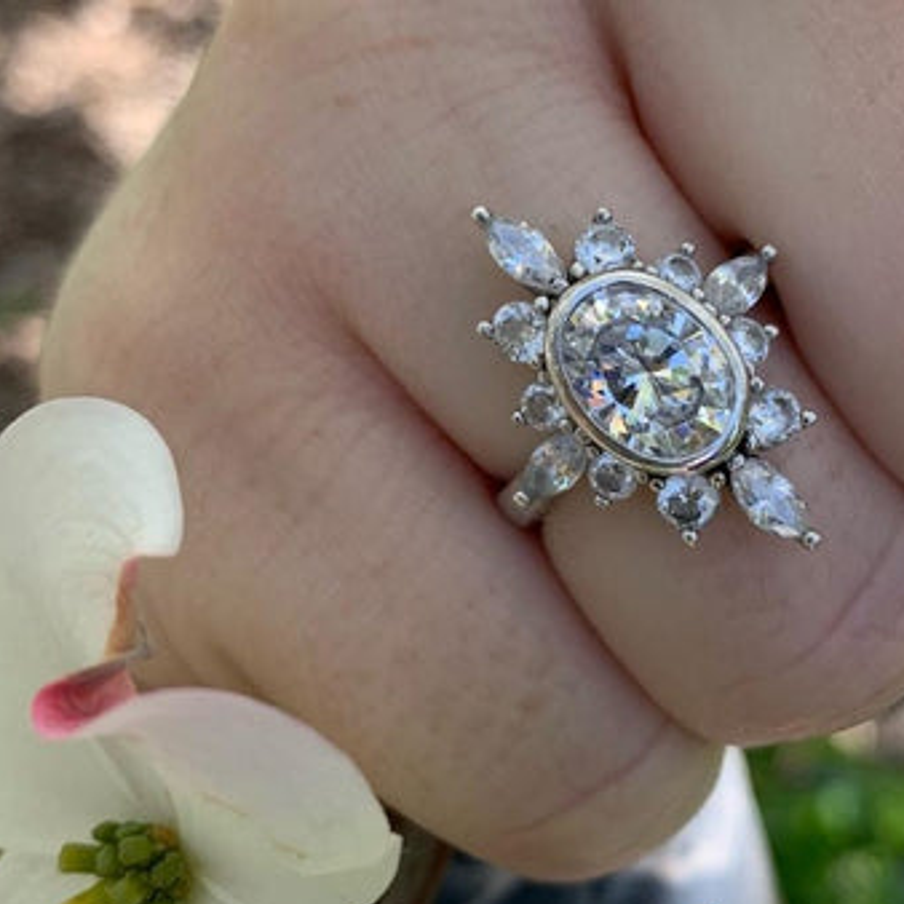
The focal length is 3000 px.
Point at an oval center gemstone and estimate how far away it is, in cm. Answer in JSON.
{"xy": [648, 373], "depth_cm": 16.2}
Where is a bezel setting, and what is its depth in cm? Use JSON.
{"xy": [645, 378], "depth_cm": 16.2}
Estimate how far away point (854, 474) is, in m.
0.163
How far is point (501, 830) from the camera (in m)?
0.170
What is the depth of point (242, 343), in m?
0.167
